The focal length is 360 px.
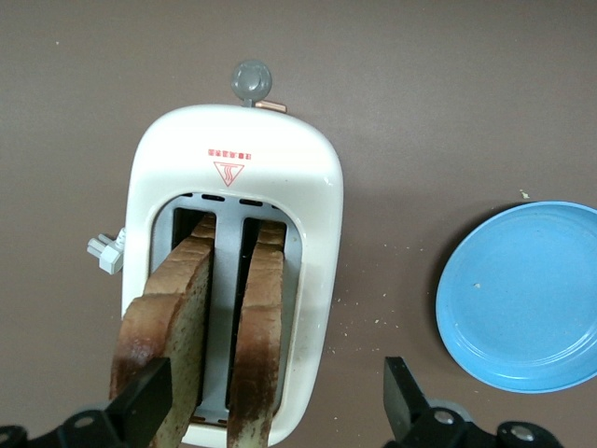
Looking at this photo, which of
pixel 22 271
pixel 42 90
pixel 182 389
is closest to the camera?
pixel 182 389

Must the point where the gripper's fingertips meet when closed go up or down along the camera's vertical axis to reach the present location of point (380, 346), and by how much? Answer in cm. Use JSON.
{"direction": "down", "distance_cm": 6.6}

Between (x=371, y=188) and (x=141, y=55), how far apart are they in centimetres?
25.5

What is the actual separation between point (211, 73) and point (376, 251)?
0.779 ft

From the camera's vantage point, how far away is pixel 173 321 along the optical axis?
0.158 meters

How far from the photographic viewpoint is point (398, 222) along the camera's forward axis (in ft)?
1.191

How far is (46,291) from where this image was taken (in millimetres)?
394

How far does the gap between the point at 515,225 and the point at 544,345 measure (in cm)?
13.6

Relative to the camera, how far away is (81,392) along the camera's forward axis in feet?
1.369

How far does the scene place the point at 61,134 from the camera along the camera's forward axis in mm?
359

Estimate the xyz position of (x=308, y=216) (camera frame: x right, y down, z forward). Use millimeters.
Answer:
(4, -7, 205)

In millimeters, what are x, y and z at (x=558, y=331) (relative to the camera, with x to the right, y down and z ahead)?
(265, 107, 370)

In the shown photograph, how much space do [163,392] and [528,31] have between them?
0.398 meters

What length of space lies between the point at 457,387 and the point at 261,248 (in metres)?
0.315

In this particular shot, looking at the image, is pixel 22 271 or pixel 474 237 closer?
pixel 474 237

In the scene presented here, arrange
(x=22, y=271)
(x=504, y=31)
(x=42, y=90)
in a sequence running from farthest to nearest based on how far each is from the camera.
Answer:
(x=22, y=271) > (x=42, y=90) > (x=504, y=31)

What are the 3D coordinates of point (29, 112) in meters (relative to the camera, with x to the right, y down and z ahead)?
(-0.271, -0.115, 0.355)

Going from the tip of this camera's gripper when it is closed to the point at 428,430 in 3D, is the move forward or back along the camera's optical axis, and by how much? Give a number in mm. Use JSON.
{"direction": "back", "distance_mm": 66}

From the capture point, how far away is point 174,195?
8.00 inches

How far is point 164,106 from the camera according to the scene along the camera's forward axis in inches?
13.74

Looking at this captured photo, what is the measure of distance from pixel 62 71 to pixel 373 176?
319 mm

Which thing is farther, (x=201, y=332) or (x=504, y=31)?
(x=504, y=31)

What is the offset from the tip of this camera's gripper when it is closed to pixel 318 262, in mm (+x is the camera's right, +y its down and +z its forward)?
(20, -42, 46)

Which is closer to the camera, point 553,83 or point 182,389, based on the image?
point 182,389

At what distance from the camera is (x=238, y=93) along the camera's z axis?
20.9 cm

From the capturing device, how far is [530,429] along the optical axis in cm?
9.4

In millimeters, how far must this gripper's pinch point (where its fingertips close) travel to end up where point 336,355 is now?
248
